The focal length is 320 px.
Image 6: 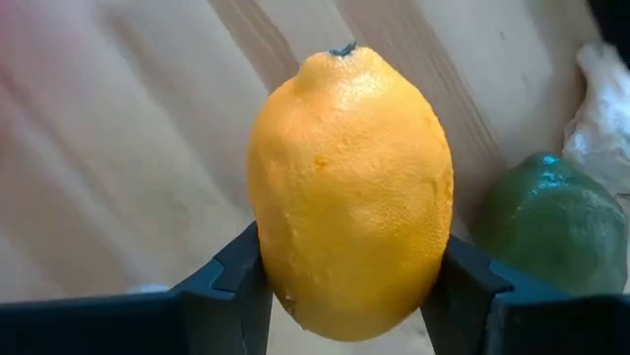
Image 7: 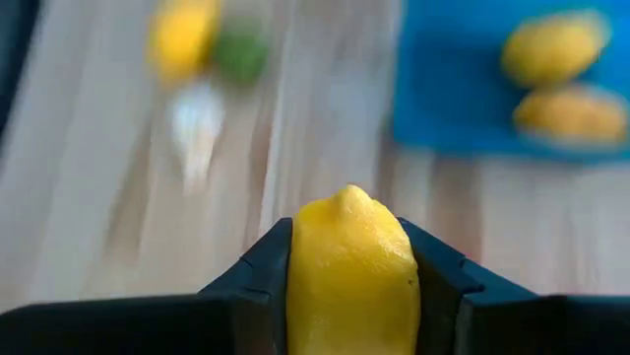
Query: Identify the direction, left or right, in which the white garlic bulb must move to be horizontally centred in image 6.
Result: left
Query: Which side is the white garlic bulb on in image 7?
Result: left
